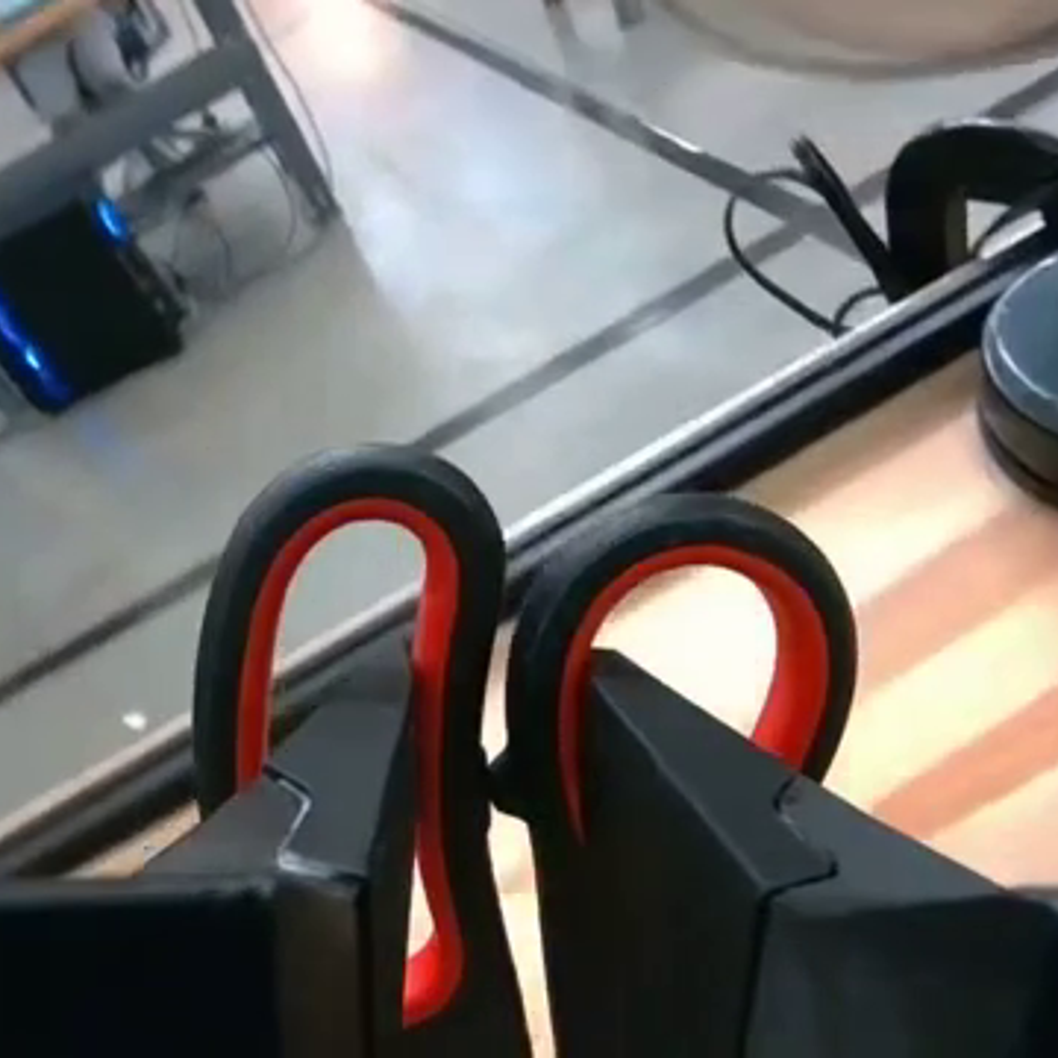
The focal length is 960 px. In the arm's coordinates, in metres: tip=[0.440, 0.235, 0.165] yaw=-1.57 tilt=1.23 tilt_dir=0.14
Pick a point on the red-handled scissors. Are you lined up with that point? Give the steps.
Red-handled scissors: at (533, 636)
Going straight down, the gripper lands at: (520, 703)
Offset right in the image ≈ 0.005 m
Offset up in the image ≈ -0.002 m
Image right, in the arm's axes = (cos(yaw), sin(yaw)) = (cos(-1.57), sin(-1.57)) = (0.001, -1.000)
Image up, in the arm's axes = (-sin(yaw), cos(yaw)) = (1.000, 0.001)
Move = offset right · image right + offset up · image up = 0.005 · (0.001, -1.000) + (-0.002) · (1.000, 0.001) = (-0.002, -0.005) m
New position = tip + move = (0.440, 0.235) + (-0.002, -0.005) = (0.438, 0.230) m
Distance to move = √((-0.002)² + (-0.005)²) = 0.005 m
Lined up (within 0.02 m)? 0.005 < 0.02, so yes
